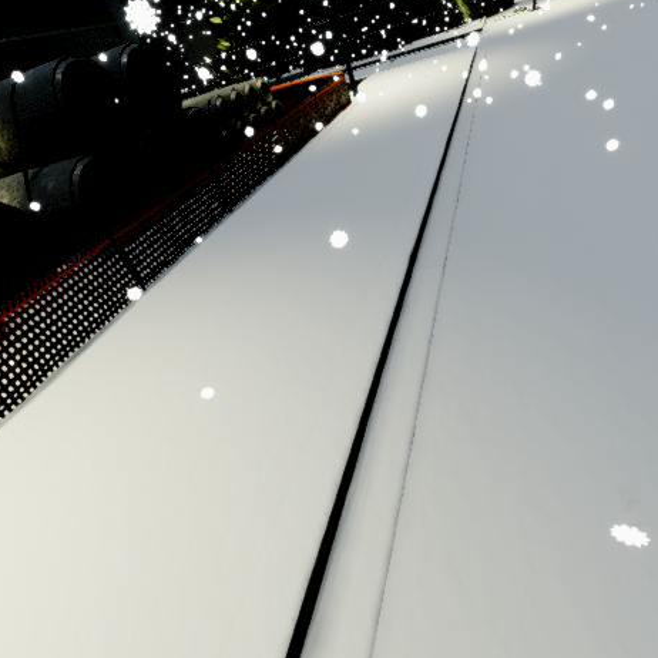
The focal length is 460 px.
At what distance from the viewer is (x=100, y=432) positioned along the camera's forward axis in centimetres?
477

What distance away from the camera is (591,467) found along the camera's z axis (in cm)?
299

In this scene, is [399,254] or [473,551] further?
[399,254]

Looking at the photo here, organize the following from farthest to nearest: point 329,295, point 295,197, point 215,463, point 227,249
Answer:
point 295,197 > point 227,249 > point 329,295 > point 215,463

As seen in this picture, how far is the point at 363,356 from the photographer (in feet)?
14.1

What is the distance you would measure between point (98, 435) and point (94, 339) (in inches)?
92.5

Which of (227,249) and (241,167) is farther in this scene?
(241,167)

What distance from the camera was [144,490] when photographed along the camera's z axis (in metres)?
3.88

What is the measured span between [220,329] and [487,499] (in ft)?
12.4

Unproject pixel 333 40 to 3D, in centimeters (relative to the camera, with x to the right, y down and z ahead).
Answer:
(50, -2175, 3415)

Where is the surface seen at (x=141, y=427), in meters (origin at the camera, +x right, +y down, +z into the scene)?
(-1.79, 0.95, 4.60)

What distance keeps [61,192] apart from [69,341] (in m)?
5.07

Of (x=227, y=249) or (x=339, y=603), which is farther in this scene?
(x=227, y=249)

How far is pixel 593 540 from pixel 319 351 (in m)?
2.84

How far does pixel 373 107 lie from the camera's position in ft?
49.8

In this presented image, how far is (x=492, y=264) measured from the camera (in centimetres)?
547

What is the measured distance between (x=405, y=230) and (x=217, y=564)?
15.6 feet

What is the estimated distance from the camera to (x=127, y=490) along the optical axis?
13.0 feet

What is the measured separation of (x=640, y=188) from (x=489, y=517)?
5305mm

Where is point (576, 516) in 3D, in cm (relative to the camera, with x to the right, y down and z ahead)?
(157, 118, 277)

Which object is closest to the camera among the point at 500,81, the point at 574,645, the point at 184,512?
the point at 574,645

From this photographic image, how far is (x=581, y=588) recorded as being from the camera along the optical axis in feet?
8.08

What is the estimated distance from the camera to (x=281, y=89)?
19.4m
